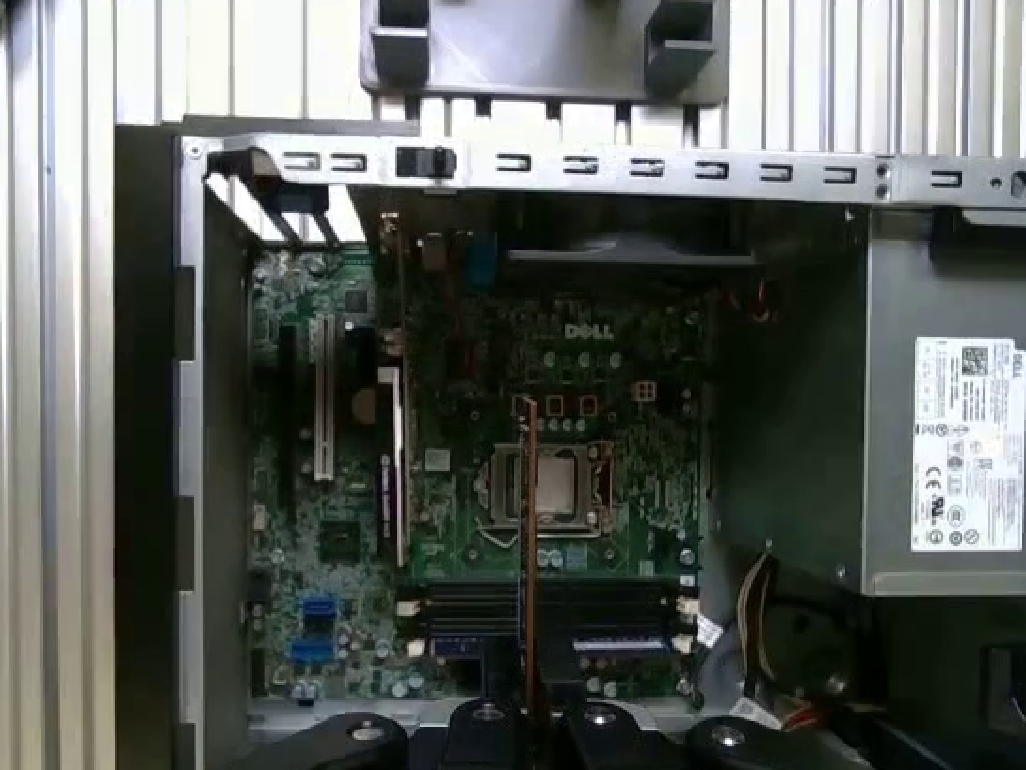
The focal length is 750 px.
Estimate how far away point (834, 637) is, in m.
0.426
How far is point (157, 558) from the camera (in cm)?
24.5
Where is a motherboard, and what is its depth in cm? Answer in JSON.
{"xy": [396, 375], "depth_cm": 33.4}
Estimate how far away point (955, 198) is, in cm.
25.2
